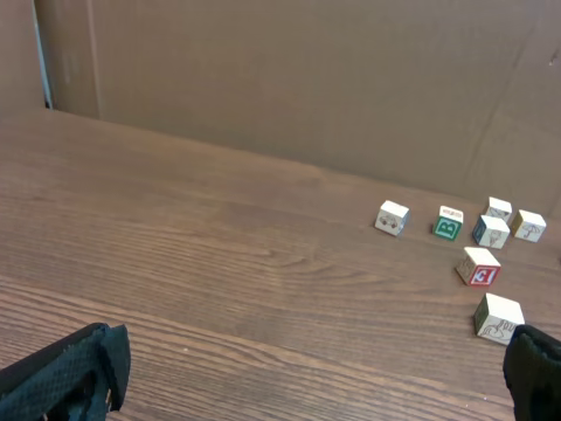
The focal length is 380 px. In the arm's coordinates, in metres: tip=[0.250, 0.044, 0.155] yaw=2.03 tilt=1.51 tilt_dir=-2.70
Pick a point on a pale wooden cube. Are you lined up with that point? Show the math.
Pale wooden cube: at (497, 317)
Where the gripper would land if it went straight down: below the image
Error right in the image ≈ 0.195 m
Error up in the image ≈ 0.170 m
Image right, in the arm's axes = (cos(yaw), sin(yaw)) = (cos(2.03), sin(2.03)) = (-0.443, 0.896)
Image up, in the arm's axes = (-sin(yaw), cos(yaw)) = (-0.896, -0.443)
Move = error right × image right + error up × image up = 0.195 × (-0.443, 0.896) + 0.170 × (-0.896, -0.443) = (-0.239, 0.099) m
Target = tip + move = (0.250, 0.044) + (-0.239, 0.099) = (0.011, 0.143) m
Length of the move = √((-0.239)² + 0.099²) = 0.259 m
Lined up (within 0.02 m)? 0.259 ≥ 0.02, so no
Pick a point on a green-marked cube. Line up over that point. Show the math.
Green-marked cube: at (448, 226)
Where the gripper would land if it went straight down: below the image
Error right in the image ≈ 0.213 m
Error up in the image ≈ 0.340 m
Image right, in the arm's axes = (cos(yaw), sin(yaw)) = (cos(2.03), sin(2.03)) = (-0.443, 0.896)
Image up, in the arm's axes = (-sin(yaw), cos(yaw)) = (-0.896, -0.443)
Move = error right × image right + error up × image up = 0.213 × (-0.443, 0.896) + 0.340 × (-0.896, -0.443) = (-0.399, 0.040) m
Target = tip + move = (0.250, 0.044) + (-0.399, 0.040) = (-0.149, 0.084) m
Length of the move = √((-0.399)² + 0.040²) = 0.401 m
Lined up to begin with (within 0.02 m)? 0.401 ≥ 0.02, so no
